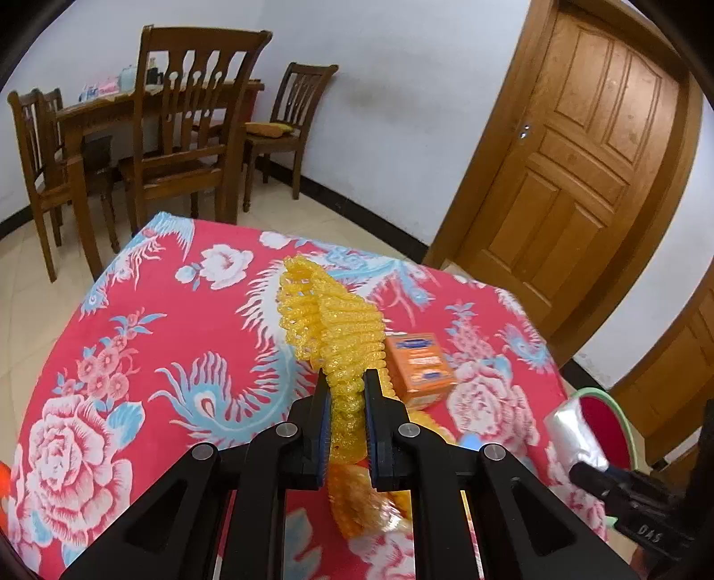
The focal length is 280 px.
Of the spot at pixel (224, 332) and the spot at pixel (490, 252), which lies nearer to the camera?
spot at pixel (224, 332)
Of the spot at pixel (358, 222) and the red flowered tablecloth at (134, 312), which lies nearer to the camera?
red flowered tablecloth at (134, 312)
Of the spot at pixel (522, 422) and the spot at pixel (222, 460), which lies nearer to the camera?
spot at pixel (222, 460)
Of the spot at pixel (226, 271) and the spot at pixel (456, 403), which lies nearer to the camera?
spot at pixel (456, 403)
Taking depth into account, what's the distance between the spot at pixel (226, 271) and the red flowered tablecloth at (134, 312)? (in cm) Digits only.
10.5
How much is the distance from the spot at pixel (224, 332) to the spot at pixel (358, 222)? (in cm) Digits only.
150.6
